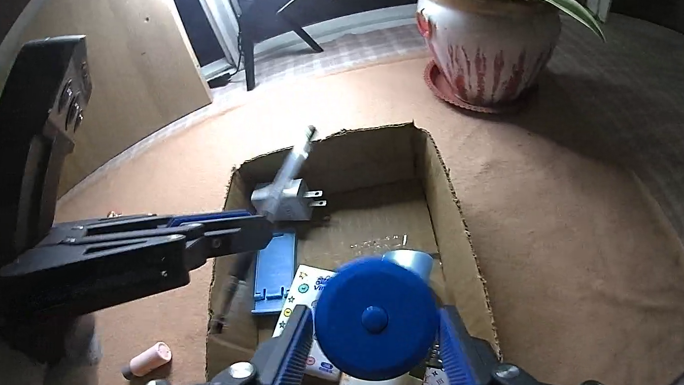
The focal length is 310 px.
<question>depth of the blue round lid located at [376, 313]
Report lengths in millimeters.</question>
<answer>Roughly 107 millimeters.</answer>
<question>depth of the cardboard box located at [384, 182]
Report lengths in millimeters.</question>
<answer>Roughly 274 millimeters.</answer>
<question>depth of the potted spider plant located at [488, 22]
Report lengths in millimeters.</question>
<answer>Roughly 210 millimeters.</answer>
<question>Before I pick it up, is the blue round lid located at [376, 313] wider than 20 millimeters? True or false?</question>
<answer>True.</answer>
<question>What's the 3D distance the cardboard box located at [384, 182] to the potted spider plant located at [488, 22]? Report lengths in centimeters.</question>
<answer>Roughly 18.0 centimeters.</answer>
